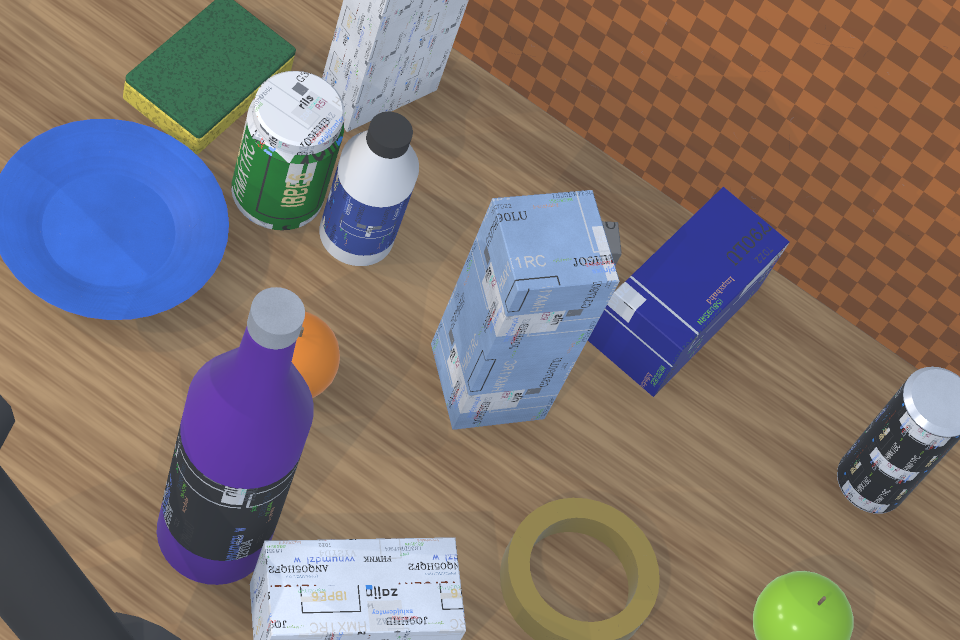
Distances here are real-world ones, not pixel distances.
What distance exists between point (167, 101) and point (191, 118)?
2.2 centimetres

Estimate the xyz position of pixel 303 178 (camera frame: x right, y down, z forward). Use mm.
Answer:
(-123, -98, 1532)

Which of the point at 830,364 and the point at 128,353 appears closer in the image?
the point at 128,353

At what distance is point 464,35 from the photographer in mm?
2229

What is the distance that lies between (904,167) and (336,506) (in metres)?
0.74

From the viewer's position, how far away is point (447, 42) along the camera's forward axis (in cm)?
162.9

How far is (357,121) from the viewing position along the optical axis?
1646mm

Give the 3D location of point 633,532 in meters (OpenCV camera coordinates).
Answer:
(0.105, 0.146, 1.511)

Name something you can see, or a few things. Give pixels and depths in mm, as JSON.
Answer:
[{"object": "bottle", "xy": [370, 191], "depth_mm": 1513}, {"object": "plate", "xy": [111, 219], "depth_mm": 1564}]

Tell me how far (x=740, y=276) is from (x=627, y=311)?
0.297ft

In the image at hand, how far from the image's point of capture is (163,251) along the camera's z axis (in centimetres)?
156.1

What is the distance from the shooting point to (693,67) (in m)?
2.07

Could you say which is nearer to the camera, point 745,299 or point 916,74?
point 745,299

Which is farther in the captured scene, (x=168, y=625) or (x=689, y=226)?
(x=689, y=226)

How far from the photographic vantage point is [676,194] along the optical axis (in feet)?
7.26

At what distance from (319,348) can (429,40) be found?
0.858 feet

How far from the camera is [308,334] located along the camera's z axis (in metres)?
1.49

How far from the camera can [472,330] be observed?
1.48 m
